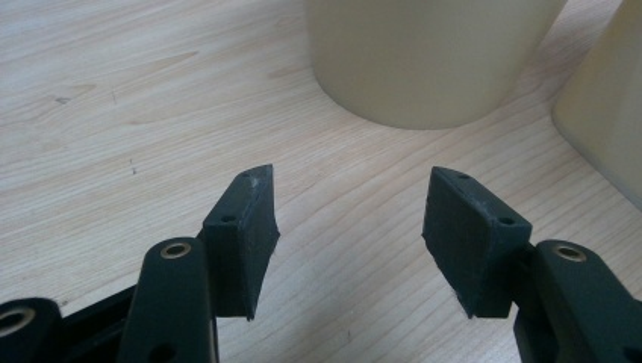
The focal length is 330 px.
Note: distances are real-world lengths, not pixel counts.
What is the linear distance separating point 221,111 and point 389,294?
0.477ft

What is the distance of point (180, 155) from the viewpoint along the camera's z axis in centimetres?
18.7

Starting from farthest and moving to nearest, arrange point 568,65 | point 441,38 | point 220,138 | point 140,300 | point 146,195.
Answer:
point 568,65, point 220,138, point 146,195, point 441,38, point 140,300

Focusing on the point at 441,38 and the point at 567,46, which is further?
the point at 567,46

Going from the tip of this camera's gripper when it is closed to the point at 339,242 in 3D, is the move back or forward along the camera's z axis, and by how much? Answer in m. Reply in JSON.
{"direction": "forward", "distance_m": 0.041}

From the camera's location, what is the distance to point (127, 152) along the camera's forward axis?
190 mm

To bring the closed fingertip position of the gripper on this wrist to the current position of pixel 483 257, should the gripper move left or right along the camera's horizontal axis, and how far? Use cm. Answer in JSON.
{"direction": "right", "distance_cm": 2.7}

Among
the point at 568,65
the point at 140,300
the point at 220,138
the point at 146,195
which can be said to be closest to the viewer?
the point at 140,300

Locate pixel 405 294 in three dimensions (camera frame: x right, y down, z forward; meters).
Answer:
(0.036, 0.048, 0.140)

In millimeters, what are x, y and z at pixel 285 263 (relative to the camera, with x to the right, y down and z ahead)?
(-16, 37, 149)

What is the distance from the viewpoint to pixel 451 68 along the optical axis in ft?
0.520

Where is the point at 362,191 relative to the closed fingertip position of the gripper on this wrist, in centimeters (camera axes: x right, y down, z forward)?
(1.2, -0.3, 5.6)

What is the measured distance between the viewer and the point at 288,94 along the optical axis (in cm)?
21.2

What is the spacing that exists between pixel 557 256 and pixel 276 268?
0.110m

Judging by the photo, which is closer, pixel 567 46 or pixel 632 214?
pixel 632 214

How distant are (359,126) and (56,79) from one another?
215 millimetres

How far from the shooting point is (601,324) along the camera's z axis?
5.0 cm

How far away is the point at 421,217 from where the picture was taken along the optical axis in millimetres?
160

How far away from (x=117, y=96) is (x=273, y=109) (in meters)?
0.108

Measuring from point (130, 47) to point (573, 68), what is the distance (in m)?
0.316

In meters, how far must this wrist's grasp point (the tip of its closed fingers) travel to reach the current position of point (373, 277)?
0.048

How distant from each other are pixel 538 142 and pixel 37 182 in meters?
0.280

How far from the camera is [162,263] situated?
6.2 cm

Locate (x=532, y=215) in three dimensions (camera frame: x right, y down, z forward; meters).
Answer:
(0.103, 0.016, 0.159)

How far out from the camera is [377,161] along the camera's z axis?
7.09 inches

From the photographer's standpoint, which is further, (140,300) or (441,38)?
(441,38)

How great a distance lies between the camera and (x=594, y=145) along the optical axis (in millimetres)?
170
